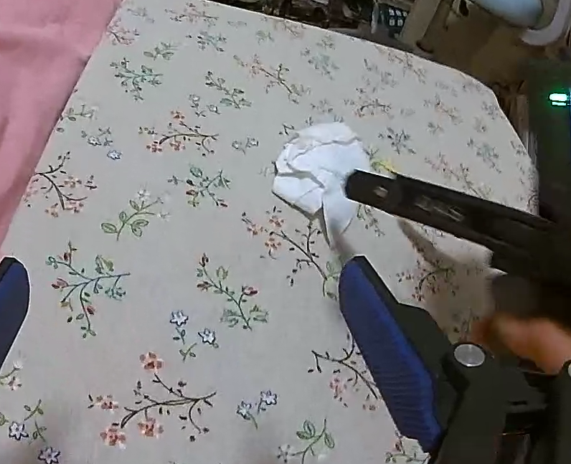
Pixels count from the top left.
(1) What's the depth to pixel (52, 48) in centimetres? No need to be exact. Just the number.
Solution: 30
(2) What's the depth to pixel (546, 287) in centimetres? No need to be exact. Just the number.
Solution: 18
(3) What's the depth to pixel (210, 136) in centimetres? No need to be exact. Just the number.
Solution: 33
(4) What's the depth to pixel (121, 295) in centimetres? No need to be exact. Just the number.
Solution: 23
(5) What's the depth to pixel (3, 427) in centimetres? No need to be exact. Just the number.
Solution: 16
(6) What's the depth to pixel (295, 119) in centimetres? No need to be exact. Just the number.
Solution: 38
